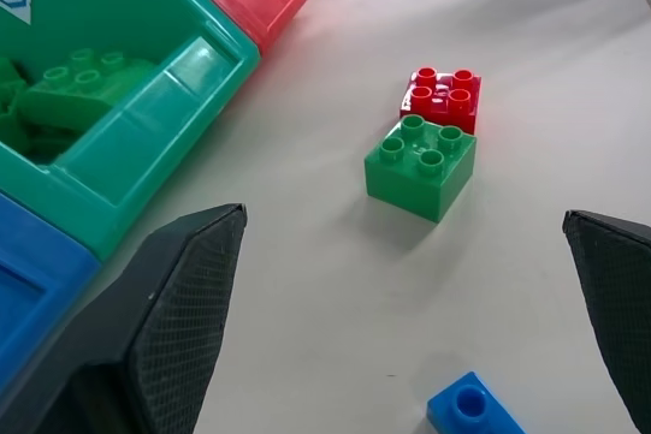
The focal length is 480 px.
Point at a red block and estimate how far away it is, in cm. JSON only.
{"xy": [447, 99], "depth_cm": 20.3}
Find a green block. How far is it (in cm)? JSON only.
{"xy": [419, 167], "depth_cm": 17.2}
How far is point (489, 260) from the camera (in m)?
0.165
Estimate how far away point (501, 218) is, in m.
0.177
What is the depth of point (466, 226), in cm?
17.6
